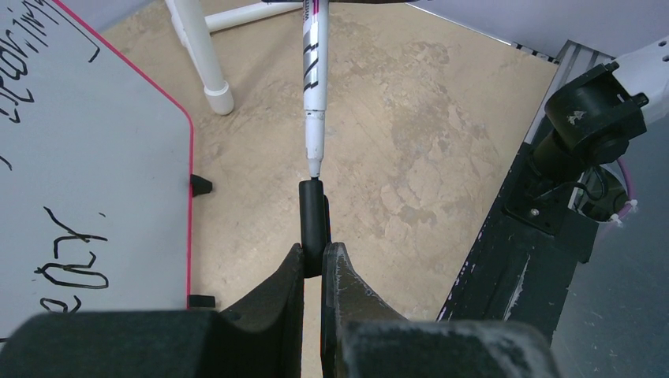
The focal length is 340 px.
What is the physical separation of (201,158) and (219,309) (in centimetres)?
20.7

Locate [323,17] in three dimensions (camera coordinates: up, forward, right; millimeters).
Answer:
(68, 131, -7)

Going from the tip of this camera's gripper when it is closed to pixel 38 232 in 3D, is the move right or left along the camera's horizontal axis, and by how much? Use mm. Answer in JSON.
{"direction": "left", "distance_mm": 205}

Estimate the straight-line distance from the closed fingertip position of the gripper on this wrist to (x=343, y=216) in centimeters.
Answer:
28.0

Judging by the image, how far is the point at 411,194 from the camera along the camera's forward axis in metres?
0.45

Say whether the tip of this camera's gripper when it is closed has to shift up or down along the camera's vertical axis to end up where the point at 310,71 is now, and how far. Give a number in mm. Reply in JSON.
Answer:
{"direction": "up", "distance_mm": 73}

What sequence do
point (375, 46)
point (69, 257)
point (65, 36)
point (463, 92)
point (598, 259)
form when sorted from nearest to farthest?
point (69, 257) → point (65, 36) → point (598, 259) → point (463, 92) → point (375, 46)

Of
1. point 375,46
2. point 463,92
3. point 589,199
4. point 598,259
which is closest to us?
point 598,259

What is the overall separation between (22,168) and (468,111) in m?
0.52

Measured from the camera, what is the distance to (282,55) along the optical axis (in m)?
0.57

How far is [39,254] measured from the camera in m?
0.23

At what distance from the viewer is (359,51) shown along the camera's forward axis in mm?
583

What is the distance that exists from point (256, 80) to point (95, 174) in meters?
0.31

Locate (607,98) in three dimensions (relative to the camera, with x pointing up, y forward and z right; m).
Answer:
(0.095, 0.340, 0.271)

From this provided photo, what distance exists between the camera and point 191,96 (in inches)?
20.52

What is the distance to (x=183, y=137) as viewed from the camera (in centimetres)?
43.9

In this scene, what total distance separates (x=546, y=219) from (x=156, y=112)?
49.6 centimetres

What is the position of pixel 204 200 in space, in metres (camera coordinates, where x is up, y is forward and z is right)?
(-0.011, 0.434, -0.174)

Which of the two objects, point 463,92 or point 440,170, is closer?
point 440,170

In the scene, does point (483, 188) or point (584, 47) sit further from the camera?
point (584, 47)

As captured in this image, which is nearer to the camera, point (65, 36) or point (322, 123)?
point (322, 123)

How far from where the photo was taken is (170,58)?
56.1 cm

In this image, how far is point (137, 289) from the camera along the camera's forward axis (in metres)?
0.30

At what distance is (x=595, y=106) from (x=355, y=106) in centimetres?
29.9

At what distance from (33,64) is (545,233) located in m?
0.55

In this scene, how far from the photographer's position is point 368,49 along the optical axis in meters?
0.59

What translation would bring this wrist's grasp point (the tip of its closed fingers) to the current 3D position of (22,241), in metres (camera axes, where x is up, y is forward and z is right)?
(-0.009, 0.078, -0.206)
